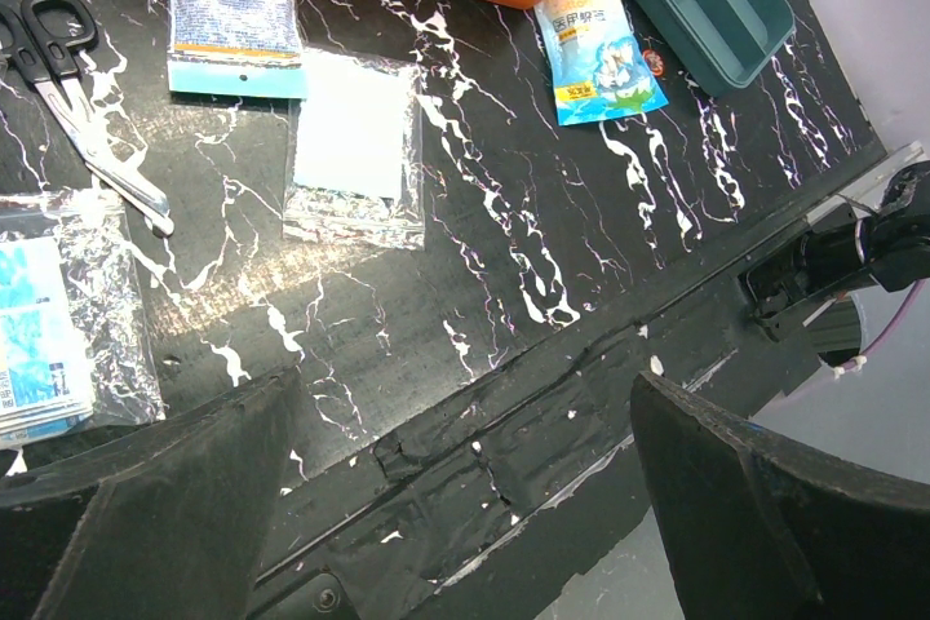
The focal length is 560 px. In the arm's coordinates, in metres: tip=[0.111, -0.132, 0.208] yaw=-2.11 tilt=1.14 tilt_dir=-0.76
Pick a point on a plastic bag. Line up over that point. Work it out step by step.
Plastic bag: at (354, 203)
Where the gripper would land: (318, 411)
Gap right in the picture: about 0.013 m
Gap up in the picture: about 0.130 m
Picture right, in the arm's axes = (cos(yaw), sin(yaw)) = (cos(-2.11), sin(-2.11)) = (-0.513, -0.858)
Picture up, in the arm's axes = (-sin(yaw), cos(yaw)) = (0.858, -0.513)
Move = gap right * picture right + gap up * picture up = 0.013 * (-0.513, -0.858) + 0.130 * (0.858, -0.513) = (0.105, -0.078) m
Goal = tip + move = (0.111, -0.132) + (0.105, -0.078) = (0.216, -0.210) m
Distance to move = sqrt(0.105^2 + (-0.078)^2) = 0.131 m
Lined up before moving (within 0.02 m)? 0.131 >= 0.02, so no
